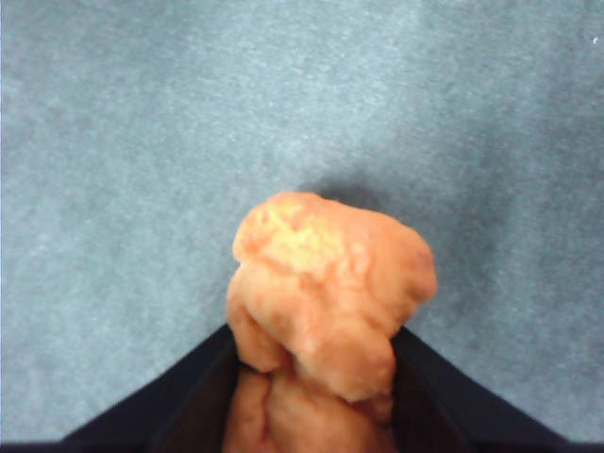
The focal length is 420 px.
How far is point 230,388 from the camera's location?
10.3 centimetres

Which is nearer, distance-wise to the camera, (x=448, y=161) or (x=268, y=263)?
(x=268, y=263)

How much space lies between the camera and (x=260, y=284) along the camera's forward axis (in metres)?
0.094

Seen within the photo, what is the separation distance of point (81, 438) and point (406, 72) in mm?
131

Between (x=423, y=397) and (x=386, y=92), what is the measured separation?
97 mm

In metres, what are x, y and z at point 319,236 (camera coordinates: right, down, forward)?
(0.002, 0.003, 0.097)

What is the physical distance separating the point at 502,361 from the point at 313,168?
84 millimetres

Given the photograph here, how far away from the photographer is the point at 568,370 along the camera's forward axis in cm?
12.8

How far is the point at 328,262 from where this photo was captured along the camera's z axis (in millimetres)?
94

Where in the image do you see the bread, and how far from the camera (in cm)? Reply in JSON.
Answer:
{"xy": [331, 283], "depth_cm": 9.2}

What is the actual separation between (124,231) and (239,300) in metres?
0.069

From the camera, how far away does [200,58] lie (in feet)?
0.490

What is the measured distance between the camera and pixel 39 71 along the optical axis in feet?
0.509

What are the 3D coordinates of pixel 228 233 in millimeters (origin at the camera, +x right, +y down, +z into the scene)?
(-27, 3, 142)

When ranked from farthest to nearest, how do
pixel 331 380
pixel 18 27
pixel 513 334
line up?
pixel 18 27 → pixel 513 334 → pixel 331 380

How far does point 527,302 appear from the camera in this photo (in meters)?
0.131

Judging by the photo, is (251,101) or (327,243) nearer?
(327,243)

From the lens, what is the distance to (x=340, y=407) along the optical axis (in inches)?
3.49
